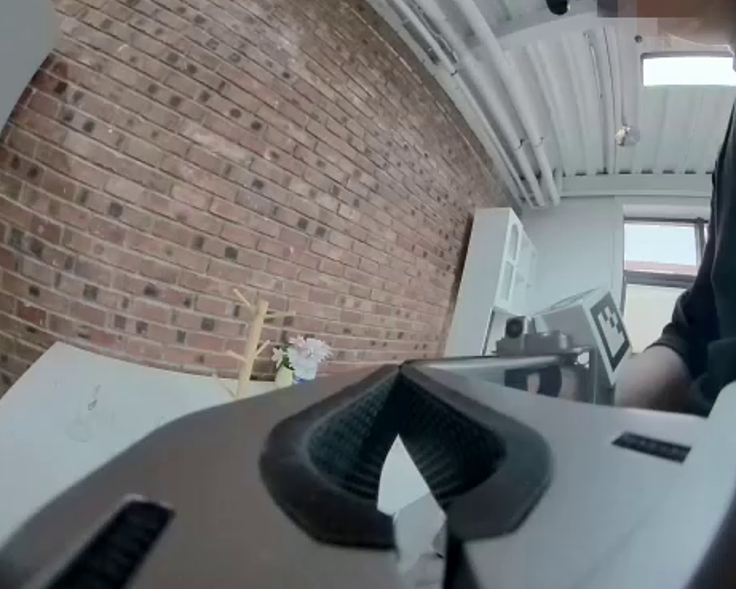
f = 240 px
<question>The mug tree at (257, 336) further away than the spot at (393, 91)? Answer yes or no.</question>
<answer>no</answer>
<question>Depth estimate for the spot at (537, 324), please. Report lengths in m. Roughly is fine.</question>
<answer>0.18</answer>
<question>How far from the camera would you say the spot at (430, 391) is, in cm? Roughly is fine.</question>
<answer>9</answer>
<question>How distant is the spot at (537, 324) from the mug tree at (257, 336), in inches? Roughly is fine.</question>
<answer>19</answer>
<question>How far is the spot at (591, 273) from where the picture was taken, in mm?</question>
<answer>1774</answer>
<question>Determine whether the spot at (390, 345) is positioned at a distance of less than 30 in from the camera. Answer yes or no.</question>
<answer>no</answer>
